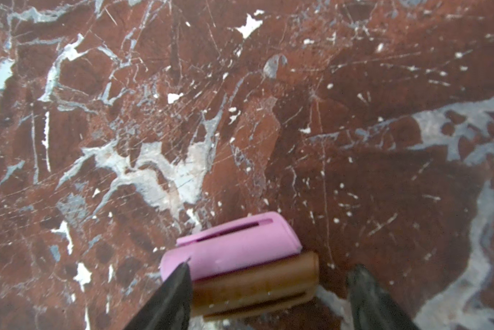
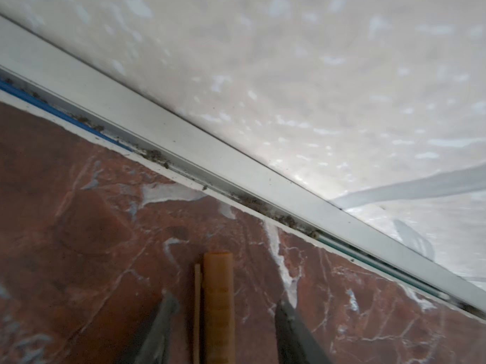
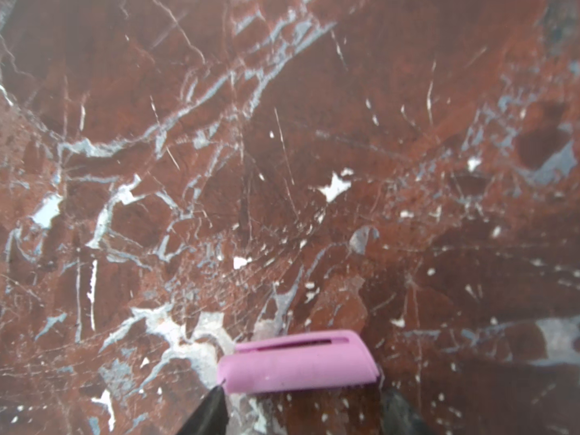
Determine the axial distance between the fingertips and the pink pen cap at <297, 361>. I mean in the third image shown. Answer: 0.9 cm
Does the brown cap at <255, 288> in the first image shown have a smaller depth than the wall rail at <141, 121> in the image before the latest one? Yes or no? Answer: Yes
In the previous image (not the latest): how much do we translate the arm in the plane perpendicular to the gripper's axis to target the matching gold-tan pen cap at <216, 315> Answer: 0.1 cm to the left, 0.6 cm down
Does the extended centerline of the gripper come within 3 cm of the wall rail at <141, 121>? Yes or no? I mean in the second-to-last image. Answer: No
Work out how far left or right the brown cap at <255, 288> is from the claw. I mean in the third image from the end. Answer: 0.3 cm to the left
